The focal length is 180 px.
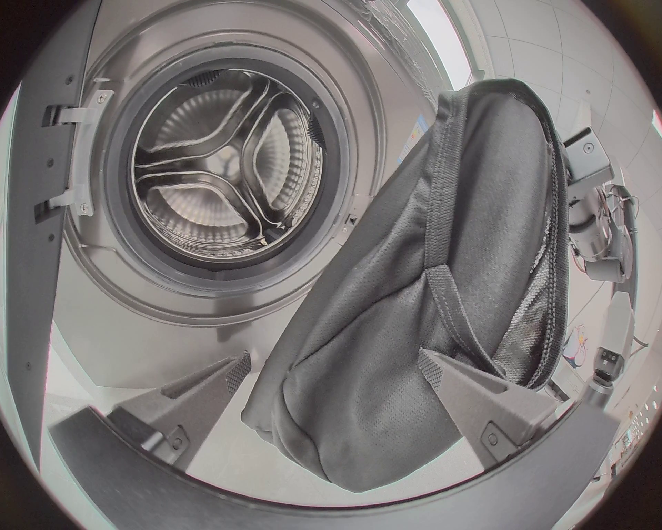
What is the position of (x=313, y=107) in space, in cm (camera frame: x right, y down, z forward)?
(-2.3, -20.7, 18.8)

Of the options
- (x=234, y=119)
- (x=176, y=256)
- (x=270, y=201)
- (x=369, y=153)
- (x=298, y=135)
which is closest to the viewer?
(x=176, y=256)

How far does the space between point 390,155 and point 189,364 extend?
1.810 ft

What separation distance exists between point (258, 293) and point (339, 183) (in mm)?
225

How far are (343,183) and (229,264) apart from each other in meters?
0.237

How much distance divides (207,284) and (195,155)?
0.321 m

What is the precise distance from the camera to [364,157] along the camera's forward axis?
0.257m

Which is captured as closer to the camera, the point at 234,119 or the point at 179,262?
the point at 179,262

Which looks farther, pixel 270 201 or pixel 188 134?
pixel 270 201

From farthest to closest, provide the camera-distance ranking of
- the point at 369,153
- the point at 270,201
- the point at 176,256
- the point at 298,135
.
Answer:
the point at 270,201 → the point at 298,135 → the point at 369,153 → the point at 176,256

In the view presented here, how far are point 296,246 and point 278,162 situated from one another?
308mm

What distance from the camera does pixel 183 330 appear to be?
234mm

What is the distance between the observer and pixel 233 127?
0.321 m

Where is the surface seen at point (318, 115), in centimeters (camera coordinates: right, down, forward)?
(-1.7, -20.2, 19.9)

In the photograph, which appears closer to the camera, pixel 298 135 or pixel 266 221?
pixel 298 135

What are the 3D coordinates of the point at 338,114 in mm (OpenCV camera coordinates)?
(10, -194, 189)

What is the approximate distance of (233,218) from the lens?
1.554ft

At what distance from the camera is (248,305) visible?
29.8cm

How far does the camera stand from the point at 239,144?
353 millimetres

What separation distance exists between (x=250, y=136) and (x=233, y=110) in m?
0.078

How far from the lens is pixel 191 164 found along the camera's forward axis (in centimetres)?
31.9

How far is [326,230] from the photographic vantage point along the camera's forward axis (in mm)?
296

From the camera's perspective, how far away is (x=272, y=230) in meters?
0.540
